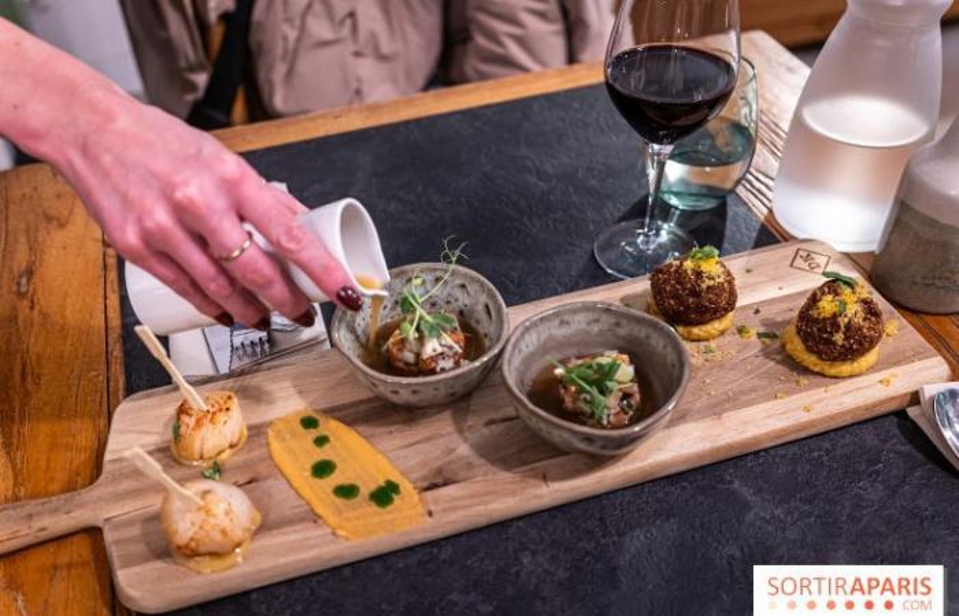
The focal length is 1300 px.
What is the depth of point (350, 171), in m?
0.980
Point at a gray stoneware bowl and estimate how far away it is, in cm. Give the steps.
Pixel: (589, 340)
Edges: (500, 364), (688, 375)
Span in pixels = sqrt((688 - 500)^2 + (375 - 364)^2) = 188 px
Physical span: about 10.8 cm
Depth = focal length * physical span / span in pixels = 1300 * 10.8 / 188 = 74.7 cm
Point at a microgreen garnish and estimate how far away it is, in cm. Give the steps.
Pixel: (422, 294)
Edges: (411, 340), (451, 237)
Span in pixels = sqrt((451 - 411)^2 + (340 - 237)^2) = 110 px
Physical span: about 6.4 cm
Depth = focal length * physical span / span in pixels = 1300 * 6.4 / 110 = 75.6 cm
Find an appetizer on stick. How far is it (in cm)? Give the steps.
Pixel: (199, 416)
Edges: (141, 325), (225, 459)
Span in pixels = sqrt((225 - 141)^2 + (459 - 325)^2) = 158 px
Physical span: about 8.9 cm
Depth = focal length * physical span / span in pixels = 1300 * 8.9 / 158 = 73.2 cm
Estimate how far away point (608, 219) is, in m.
0.925
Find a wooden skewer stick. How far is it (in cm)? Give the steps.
Pixel: (170, 367)
Edges: (139, 325), (203, 409)
Span in pixels = sqrt((203 - 139)^2 + (409 - 325)^2) = 106 px
Physical span: about 5.8 cm
Depth = focal length * physical span / span in pixels = 1300 * 5.8 / 106 = 71.1 cm
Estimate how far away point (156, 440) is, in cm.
74.5
